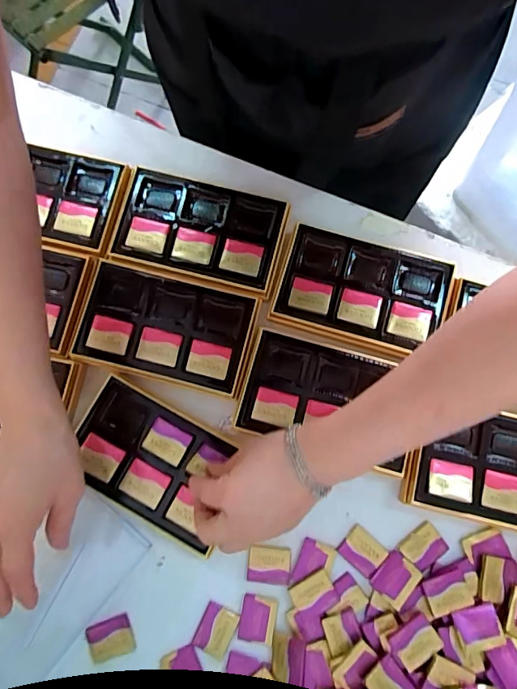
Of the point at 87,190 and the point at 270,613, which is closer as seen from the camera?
the point at 270,613

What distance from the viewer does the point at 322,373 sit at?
1.455 ft

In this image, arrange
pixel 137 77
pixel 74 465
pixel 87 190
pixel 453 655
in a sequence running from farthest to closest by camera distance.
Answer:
pixel 137 77, pixel 87 190, pixel 453 655, pixel 74 465

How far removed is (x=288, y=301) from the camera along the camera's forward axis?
45.1cm

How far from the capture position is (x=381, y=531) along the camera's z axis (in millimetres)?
441

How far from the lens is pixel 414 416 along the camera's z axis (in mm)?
296

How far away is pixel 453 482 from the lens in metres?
0.423

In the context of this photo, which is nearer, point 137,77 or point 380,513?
point 380,513

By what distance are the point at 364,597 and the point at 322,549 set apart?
5.8 centimetres

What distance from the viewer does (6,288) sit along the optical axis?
311 mm

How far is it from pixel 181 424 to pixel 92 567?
15.3 centimetres

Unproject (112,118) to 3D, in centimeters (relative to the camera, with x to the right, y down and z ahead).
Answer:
(-16.7, -25.8, 52.3)

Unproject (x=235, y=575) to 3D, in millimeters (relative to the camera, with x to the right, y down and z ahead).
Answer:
(-22, 219, 434)

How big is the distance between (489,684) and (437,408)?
0.978 feet

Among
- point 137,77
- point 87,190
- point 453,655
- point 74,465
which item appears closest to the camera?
point 74,465

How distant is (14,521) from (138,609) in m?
0.184

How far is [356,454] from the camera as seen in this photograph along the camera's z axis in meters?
0.320

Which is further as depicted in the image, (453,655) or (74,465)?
(453,655)

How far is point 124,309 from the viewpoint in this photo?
1.492 ft

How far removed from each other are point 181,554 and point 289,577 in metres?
0.105

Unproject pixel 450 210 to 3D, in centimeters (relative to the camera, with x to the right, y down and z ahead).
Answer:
(41.6, -29.0, 98.9)

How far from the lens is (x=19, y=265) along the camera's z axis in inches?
12.51

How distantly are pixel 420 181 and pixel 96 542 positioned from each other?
54.8cm
